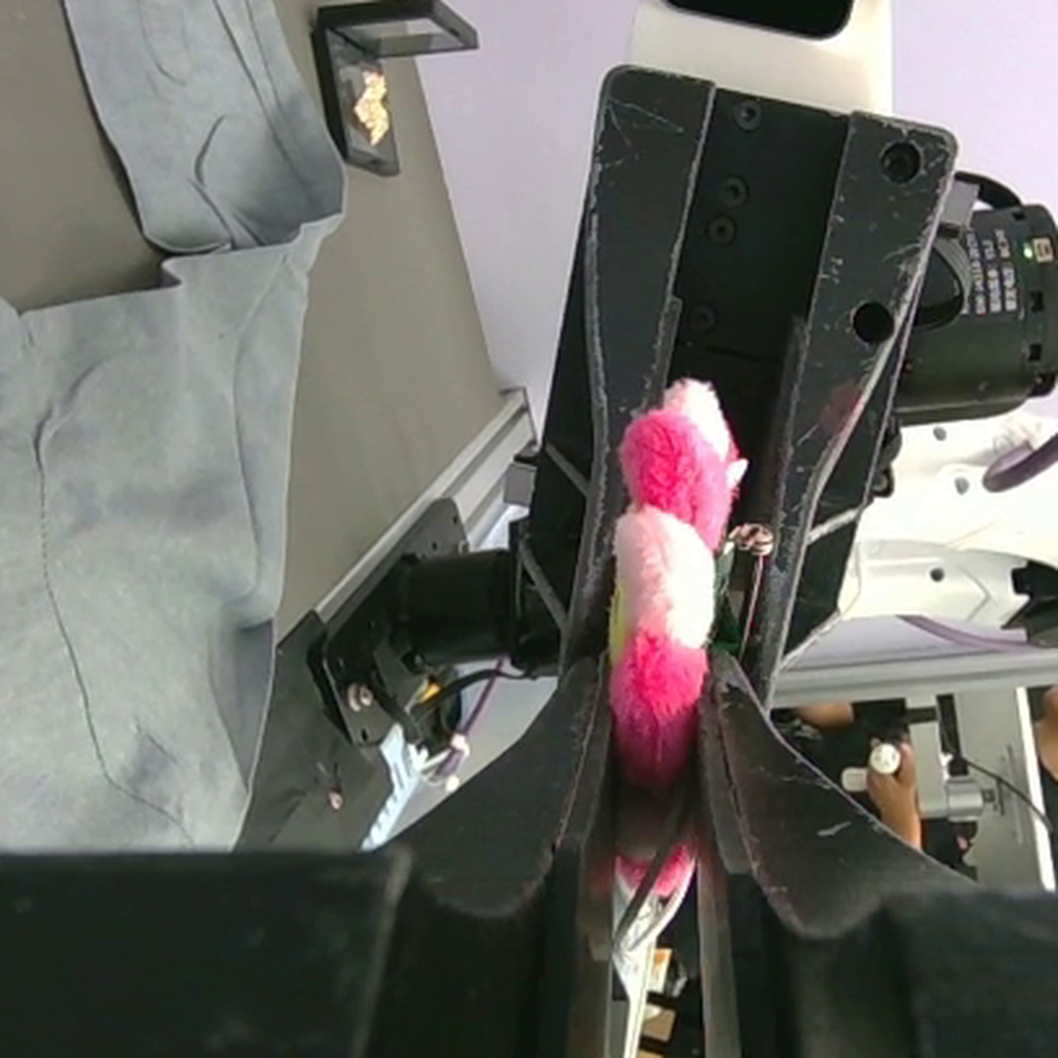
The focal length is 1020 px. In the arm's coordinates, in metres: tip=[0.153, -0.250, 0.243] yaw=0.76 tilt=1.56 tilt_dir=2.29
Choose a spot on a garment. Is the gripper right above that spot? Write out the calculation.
Garment: pixel (45, 551)
Where the gripper would land: left of the image
Gap right in the image ≈ 0.074 m
Gap up in the image ≈ 0.123 m
Image right, in the arm's axes = (cos(yaw), sin(yaw)) = (cos(0.76), sin(0.76)) = (0.725, 0.689)
Image up, in the arm's axes = (-sin(yaw), cos(yaw)) = (-0.689, 0.725)
Move = gap right × image right + gap up × image up = 0.074 × (0.725, 0.689) + 0.123 × (-0.689, 0.725) = (-0.031, 0.140) m
Goal = tip + move = (0.153, -0.250) + (-0.031, 0.140) = (0.122, -0.110) m
Length of the move = √((-0.031)² + 0.140²) = 0.143 m
Lined up (within 0.02 m)? 0.143 ≥ 0.02, so no
